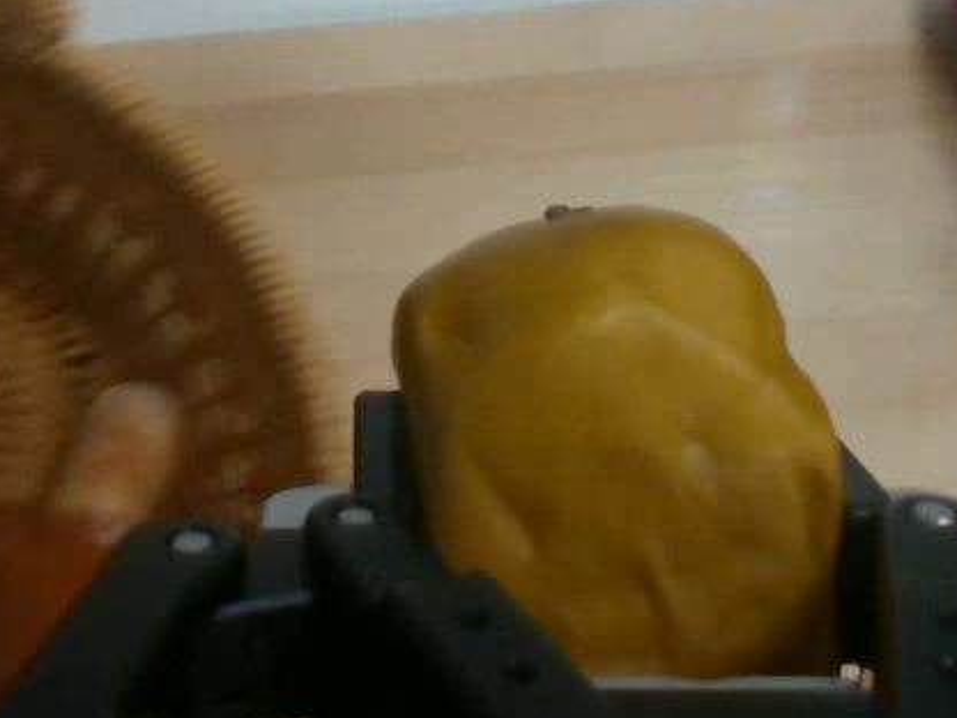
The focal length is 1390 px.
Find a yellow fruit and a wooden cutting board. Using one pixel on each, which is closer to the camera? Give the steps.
Yellow fruit: at (622, 436), depth ≈ 13.9 cm
Wooden cutting board: at (806, 118), depth ≈ 37.2 cm
Depths: 13.9 < 37.2
Closer to the camera: yellow fruit
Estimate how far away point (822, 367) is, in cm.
35.5
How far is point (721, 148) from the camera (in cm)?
36.9
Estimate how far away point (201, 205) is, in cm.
28.5
